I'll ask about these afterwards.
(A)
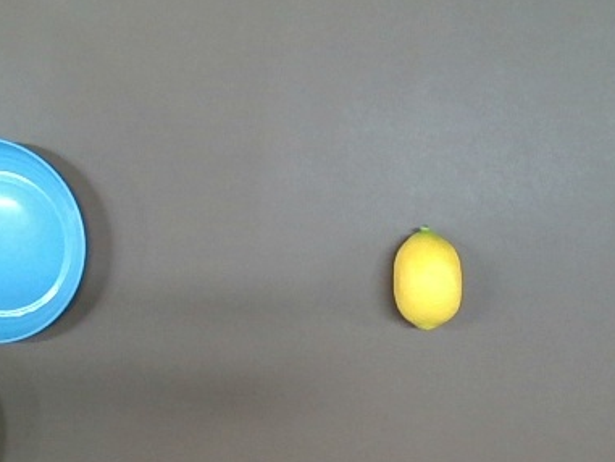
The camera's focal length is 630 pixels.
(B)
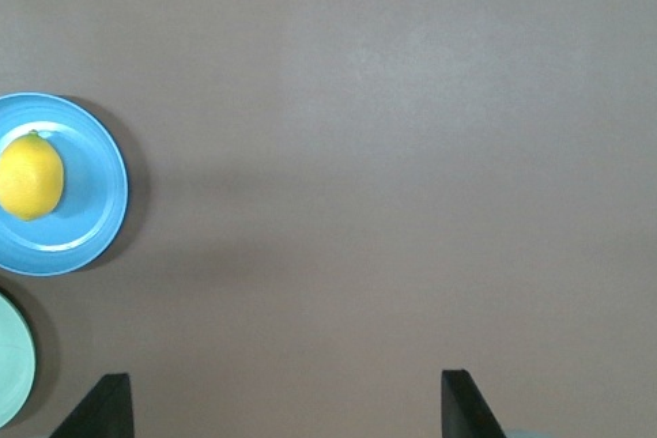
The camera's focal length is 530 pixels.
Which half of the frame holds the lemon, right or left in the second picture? Left.
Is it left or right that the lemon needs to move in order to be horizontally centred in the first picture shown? Left.
